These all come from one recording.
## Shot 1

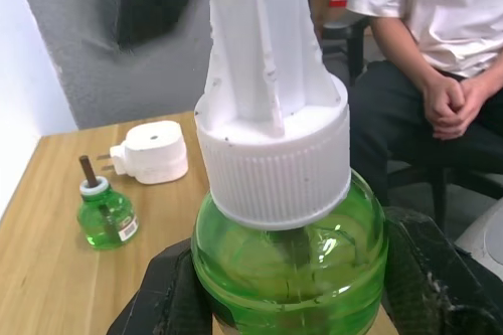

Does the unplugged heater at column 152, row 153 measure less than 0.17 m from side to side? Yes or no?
Yes
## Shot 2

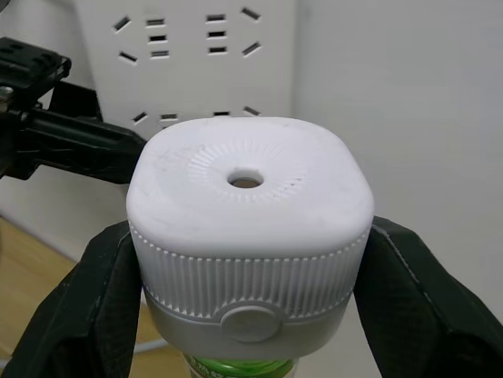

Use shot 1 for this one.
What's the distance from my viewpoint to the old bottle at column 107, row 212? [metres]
0.314 m
